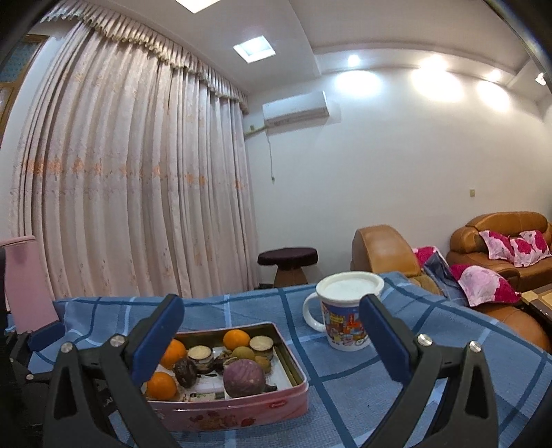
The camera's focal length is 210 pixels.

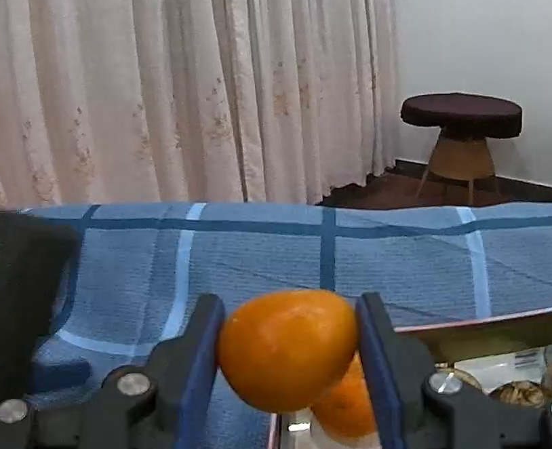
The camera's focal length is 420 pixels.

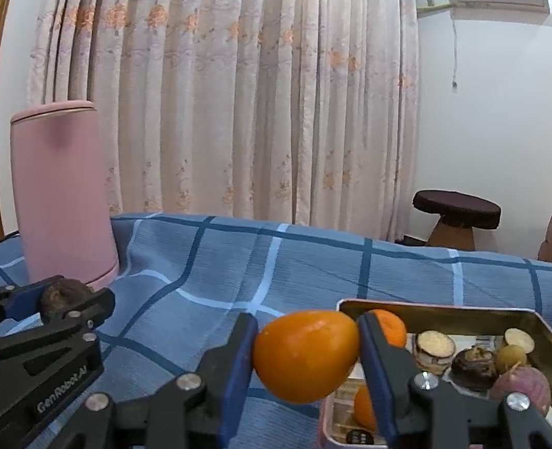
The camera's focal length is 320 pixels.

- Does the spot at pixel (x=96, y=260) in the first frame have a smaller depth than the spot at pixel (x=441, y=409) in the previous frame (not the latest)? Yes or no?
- no
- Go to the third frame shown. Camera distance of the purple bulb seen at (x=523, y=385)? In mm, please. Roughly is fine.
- 134mm
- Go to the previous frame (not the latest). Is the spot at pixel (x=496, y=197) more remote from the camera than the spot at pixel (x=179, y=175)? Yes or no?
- yes
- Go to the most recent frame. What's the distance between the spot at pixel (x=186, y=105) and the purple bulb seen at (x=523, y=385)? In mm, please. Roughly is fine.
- 1235mm
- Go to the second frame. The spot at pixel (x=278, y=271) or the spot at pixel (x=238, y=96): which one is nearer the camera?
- the spot at pixel (x=278, y=271)
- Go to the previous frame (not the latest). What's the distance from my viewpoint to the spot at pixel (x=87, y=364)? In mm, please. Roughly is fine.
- 256mm
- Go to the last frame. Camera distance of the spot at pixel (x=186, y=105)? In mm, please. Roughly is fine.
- 1116mm
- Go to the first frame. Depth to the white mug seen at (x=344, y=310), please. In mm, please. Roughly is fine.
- 247mm
